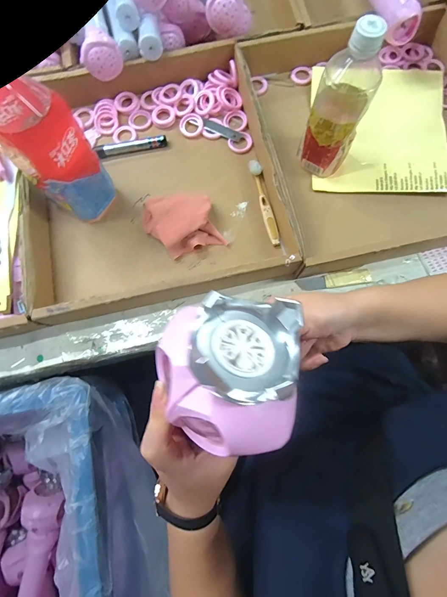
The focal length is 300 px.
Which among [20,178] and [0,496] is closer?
[20,178]

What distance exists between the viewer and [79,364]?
40.7 centimetres

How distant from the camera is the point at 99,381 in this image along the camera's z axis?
516 mm

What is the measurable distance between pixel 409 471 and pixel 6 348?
1.573 ft

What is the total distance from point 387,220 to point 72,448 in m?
0.507

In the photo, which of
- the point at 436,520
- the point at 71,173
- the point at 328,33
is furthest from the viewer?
the point at 328,33

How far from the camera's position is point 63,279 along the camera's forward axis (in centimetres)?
42.6

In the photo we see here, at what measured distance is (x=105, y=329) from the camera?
0.415 m

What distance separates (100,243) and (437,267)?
0.489 m

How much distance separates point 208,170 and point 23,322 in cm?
33.3

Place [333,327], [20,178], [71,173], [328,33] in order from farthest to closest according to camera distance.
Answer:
[328,33], [20,178], [71,173], [333,327]

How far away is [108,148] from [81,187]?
118mm

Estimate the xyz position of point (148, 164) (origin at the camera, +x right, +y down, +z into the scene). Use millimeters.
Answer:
(-117, -209, 471)

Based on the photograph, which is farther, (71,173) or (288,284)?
(288,284)

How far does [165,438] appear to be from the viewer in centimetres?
21.0

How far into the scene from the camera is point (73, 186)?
14.81 inches

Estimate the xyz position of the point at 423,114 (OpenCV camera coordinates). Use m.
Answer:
(0.321, -0.296, 0.484)

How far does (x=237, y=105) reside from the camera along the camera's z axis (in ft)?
1.597

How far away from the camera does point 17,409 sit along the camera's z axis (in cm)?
37.4

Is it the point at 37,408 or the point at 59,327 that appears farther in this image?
the point at 59,327

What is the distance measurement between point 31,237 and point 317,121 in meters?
0.402

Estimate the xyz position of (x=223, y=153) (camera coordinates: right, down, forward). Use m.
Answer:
(0.000, -0.229, 0.474)

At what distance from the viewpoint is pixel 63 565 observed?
1.220 feet
